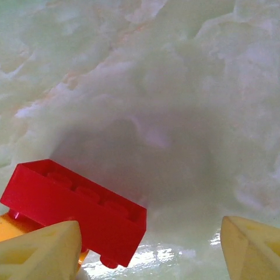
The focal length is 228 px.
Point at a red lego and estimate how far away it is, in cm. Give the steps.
Location: (75, 207)
Opposite edges: (10, 179), (139, 243)
Apparent span = √((139 - 10)² + (243 - 179)²) = 144 px
Actual span ≈ 6.3 cm
Depth = focal length × actual span / apparent span = 228 × 6.3 / 144 = 10.0 cm
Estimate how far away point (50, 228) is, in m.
0.08
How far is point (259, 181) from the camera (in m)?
0.13
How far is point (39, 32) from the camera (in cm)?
13.1
